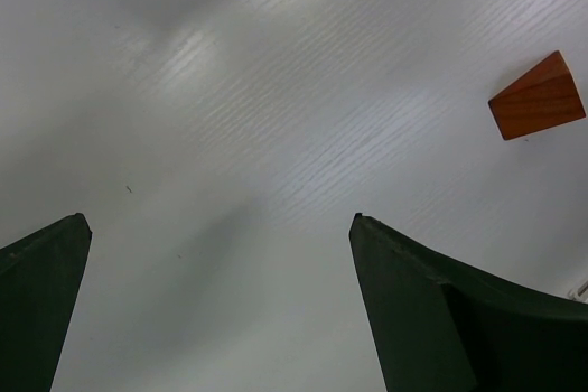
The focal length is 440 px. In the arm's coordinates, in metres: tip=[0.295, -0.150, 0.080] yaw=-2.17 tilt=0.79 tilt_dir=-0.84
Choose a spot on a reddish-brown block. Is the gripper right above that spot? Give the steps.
Reddish-brown block: at (542, 101)
Where the gripper would land: (189, 192)
Gap right in the picture ≈ 0.201 m
Gap up in the picture ≈ 0.046 m
Picture right, in the arm's axes = (cos(yaw), sin(yaw)) = (cos(-2.17), sin(-2.17)) = (-0.564, -0.826)
Picture up, in the arm's axes = (-sin(yaw), cos(yaw)) = (0.826, -0.564)
Move = gap right · picture right + gap up · picture up = 0.201 · (-0.564, -0.826) + 0.046 · (0.826, -0.564) = (-0.075, -0.192) m
Target = tip + move = (0.295, -0.150) + (-0.075, -0.192) = (0.220, -0.342) m
Distance to move = √((-0.075)² + (-0.192)²) = 0.206 m
Lined up (within 0.02 m)? 0.206 ≥ 0.02, so no
